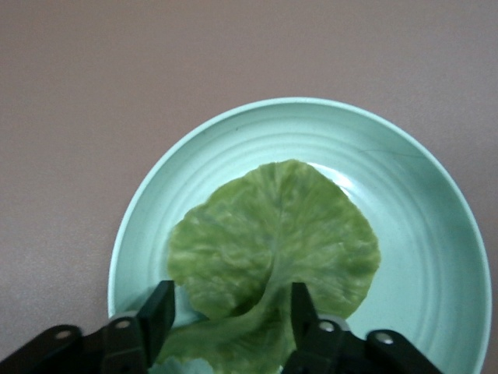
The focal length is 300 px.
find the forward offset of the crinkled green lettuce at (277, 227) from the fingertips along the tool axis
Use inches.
0.4 in
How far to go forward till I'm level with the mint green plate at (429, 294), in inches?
0.4 in
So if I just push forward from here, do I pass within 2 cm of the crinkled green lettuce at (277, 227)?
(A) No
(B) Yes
(A)
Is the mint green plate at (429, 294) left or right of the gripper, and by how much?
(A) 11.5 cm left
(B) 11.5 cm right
(B)
